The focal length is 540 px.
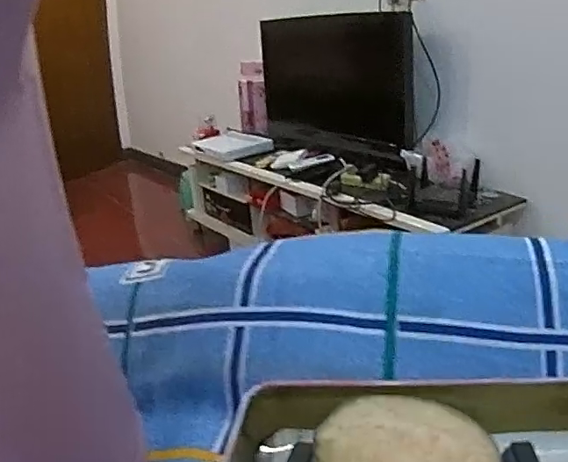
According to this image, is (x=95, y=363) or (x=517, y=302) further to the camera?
(x=517, y=302)

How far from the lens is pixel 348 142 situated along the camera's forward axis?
6.096 feet

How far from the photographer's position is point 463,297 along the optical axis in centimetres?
25.7

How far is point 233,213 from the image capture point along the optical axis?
7.495ft

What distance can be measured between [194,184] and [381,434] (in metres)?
2.471

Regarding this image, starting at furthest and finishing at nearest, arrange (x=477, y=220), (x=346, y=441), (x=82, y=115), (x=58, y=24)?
(x=82, y=115) → (x=58, y=24) → (x=477, y=220) → (x=346, y=441)

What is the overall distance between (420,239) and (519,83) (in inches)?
52.03

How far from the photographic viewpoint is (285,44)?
201.9 centimetres

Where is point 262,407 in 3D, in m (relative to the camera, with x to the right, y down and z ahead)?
(-0.010, 0.071, 0.211)

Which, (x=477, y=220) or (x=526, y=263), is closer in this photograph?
(x=526, y=263)

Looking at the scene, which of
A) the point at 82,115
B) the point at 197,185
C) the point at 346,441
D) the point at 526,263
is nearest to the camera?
the point at 346,441

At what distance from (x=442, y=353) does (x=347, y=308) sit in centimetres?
5.2

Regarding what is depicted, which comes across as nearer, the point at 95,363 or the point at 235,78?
the point at 95,363

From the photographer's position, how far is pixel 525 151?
56.64 inches

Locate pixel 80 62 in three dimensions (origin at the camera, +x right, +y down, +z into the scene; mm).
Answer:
(-1666, -1361, 3945)

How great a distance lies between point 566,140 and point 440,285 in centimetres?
128.5

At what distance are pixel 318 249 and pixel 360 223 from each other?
1.301 meters

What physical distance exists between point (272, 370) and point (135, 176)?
12.712ft

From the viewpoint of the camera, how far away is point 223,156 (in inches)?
84.26

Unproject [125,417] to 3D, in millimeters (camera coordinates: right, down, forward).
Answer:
(-77, 82, 232)

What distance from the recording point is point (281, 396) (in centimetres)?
21.4

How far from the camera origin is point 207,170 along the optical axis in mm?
2401

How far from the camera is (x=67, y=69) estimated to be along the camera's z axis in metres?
3.896
